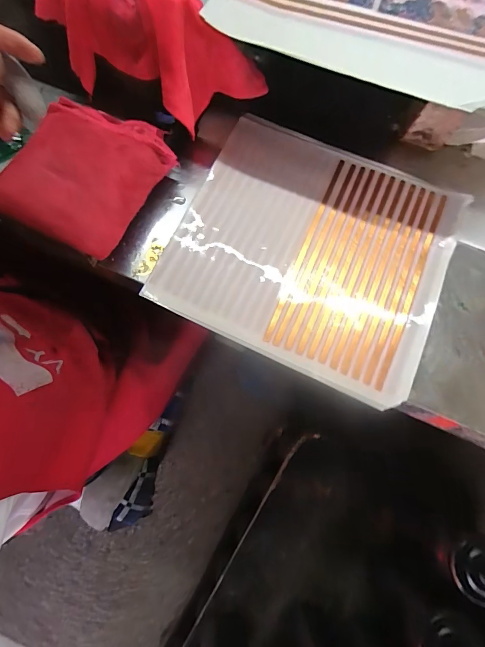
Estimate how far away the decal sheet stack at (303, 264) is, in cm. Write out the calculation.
Endpoints: (188, 206), (432, 322)
True size ≈ 31.7 cm
Size in pixels = sqrt((432 - 188)^2 + (322 - 206)^2) = 270 px
Focal length ≈ 340 px
Depth = focal length * true size / size in pixels = 340 * 31.7 / 270 = 39.9 cm
